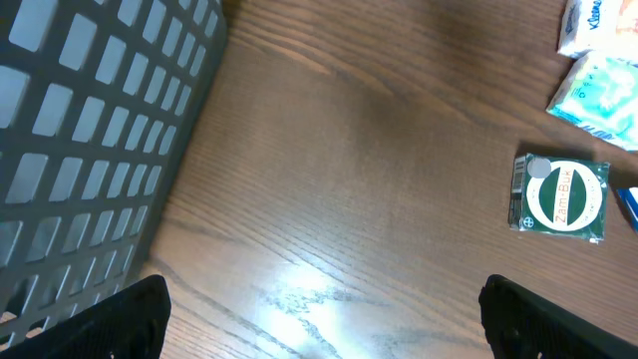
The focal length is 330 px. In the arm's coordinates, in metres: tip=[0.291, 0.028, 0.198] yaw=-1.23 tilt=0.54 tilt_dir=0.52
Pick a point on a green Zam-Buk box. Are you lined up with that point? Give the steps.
Green Zam-Buk box: at (559, 184)
Spot straight below the gripper: (343, 234)
Offset right in the picture ~ 0.174 m
Offset up in the picture ~ 0.044 m
Picture right, in the arm's axes = (cos(yaw), sin(yaw)) = (cos(-1.23), sin(-1.23)) = (0.334, -0.942)
Picture up, in the arm's axes = (-sin(yaw), cos(yaw)) = (0.942, 0.334)
Move = offset right * picture right + offset up * picture up = 0.174 * (0.334, -0.942) + 0.044 * (0.942, 0.334) = (0.100, -0.149) m
Goal = tip + move = (0.291, 0.028) + (0.100, -0.149) = (0.391, -0.121) m
Length of the move = sqrt(0.100**2 + (-0.149)**2) = 0.179 m
Lined up (within 0.02 m)? 0.179 >= 0.02, so no
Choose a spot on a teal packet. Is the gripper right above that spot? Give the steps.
Teal packet: at (594, 103)
Spot straight below the gripper: (343, 234)
Offset right in the picture ~ 0.198 m
Offset up in the picture ~ 0.109 m
Picture right, in the arm's axes = (cos(yaw), sin(yaw)) = (cos(-1.23), sin(-1.23)) = (0.334, -0.942)
Picture up, in the arm's axes = (-sin(yaw), cos(yaw)) = (0.942, 0.334)
Move = offset right * picture right + offset up * picture up = 0.198 * (0.334, -0.942) + 0.109 * (0.942, 0.334) = (0.169, -0.150) m
Goal = tip + move = (0.291, 0.028) + (0.169, -0.150) = (0.460, -0.122) m
Length of the move = sqrt(0.169**2 + (-0.150)**2) = 0.226 m
Lined up (within 0.02 m)? 0.226 >= 0.02, so no
